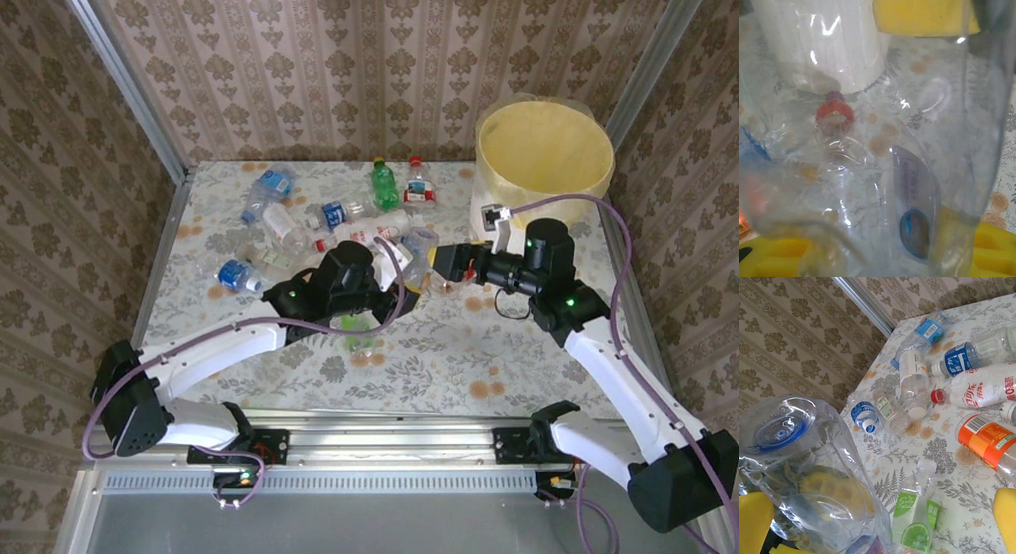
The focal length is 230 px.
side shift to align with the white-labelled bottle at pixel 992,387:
right 18.9 cm
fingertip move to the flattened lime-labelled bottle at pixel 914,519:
right 5.2 cm, down 20.6 cm, forward 16.4 cm
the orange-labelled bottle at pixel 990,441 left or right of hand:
right
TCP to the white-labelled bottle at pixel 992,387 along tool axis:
28.5 cm
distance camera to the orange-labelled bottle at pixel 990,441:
30.7 cm
